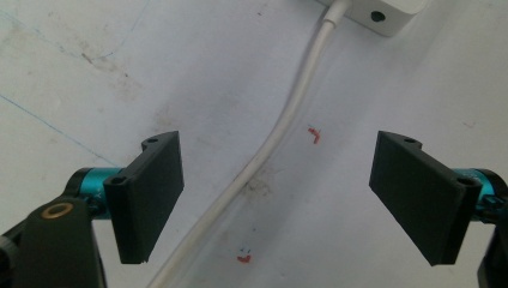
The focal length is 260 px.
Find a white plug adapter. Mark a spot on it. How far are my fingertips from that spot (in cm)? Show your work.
Where the fingertips would meet: pixel (276, 161), depth ≈ 11.4 cm
White plug adapter: pixel (383, 15), depth ≈ 15.9 cm
Forward = object depth - fingertip depth = 15.9 - 11.4 = 4.5 cm
Right of the fingertips ≈ 7.0 cm
Down from the fingertips ≈ -8.7 cm
Distance = sqrt(forward^2 + right^2 + down^2) = sqrt(4.5^2 + 7.0^2 + (-8.7)^2) = 12.0 cm
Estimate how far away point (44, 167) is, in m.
0.188
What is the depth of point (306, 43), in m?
0.180
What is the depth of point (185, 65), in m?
0.184
